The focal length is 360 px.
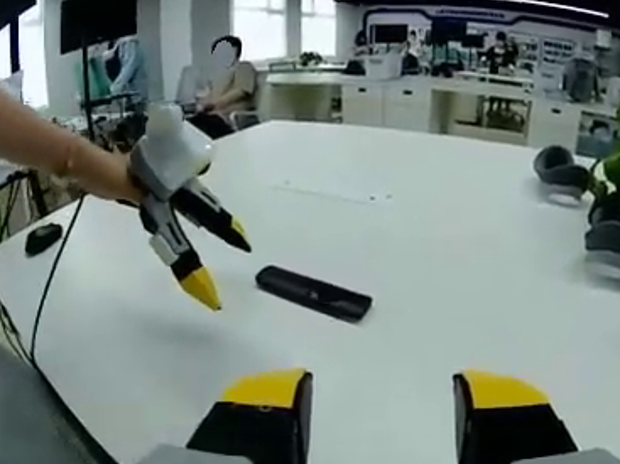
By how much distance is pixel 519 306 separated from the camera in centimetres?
36.3

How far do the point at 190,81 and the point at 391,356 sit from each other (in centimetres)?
322.0

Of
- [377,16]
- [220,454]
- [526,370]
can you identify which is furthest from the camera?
[377,16]

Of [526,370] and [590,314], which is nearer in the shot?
[526,370]

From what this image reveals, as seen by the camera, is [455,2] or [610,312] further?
[455,2]

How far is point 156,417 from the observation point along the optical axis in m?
0.28

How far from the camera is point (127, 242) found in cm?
58.7

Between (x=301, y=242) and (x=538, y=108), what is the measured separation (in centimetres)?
245.0

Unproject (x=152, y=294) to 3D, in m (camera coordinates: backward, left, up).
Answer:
(-0.452, 0.219, -0.086)

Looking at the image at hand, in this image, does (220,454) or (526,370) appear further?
(526,370)

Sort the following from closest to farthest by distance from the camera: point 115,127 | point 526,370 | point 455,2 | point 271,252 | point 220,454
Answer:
point 220,454, point 526,370, point 271,252, point 115,127, point 455,2

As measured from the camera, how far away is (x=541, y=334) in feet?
1.04

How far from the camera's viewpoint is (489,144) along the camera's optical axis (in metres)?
0.97

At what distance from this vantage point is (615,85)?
206.7cm

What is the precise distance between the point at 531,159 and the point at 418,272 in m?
0.67

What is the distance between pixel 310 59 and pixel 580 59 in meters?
3.80

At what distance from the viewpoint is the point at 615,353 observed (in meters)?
0.26

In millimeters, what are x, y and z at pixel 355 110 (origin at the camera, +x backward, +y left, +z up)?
(-2878, -364, 1031)

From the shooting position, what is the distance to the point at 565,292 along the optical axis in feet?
1.20

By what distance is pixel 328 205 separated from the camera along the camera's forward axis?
0.66m

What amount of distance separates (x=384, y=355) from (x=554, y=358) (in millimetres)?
179

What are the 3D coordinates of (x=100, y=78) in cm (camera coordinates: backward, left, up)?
(-171.6, 130.3, 86.2)

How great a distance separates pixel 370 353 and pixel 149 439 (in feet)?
0.77
